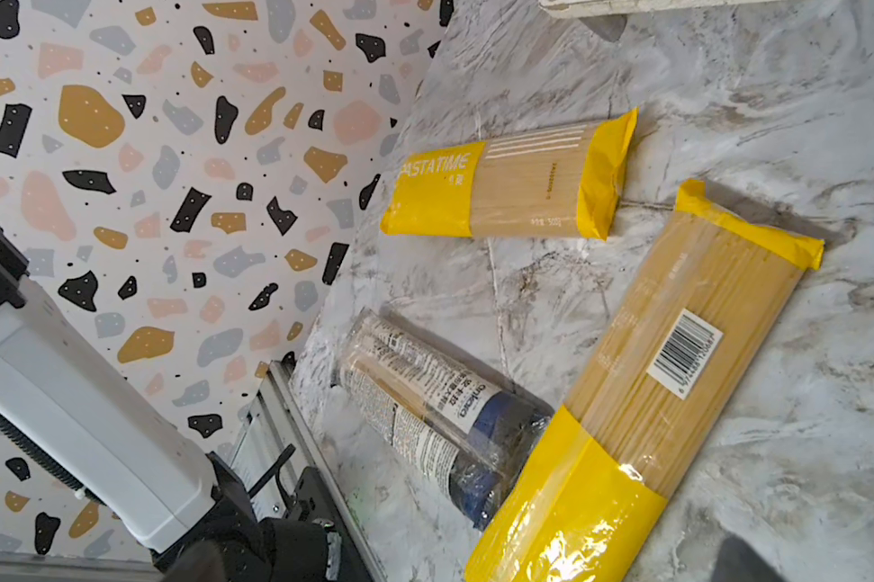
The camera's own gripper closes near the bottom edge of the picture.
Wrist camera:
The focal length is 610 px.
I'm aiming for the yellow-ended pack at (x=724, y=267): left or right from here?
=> right
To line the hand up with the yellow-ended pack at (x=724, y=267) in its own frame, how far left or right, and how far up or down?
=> 13.7 cm right and 7.3 cm down
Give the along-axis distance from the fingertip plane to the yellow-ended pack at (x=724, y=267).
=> ~21.0 cm
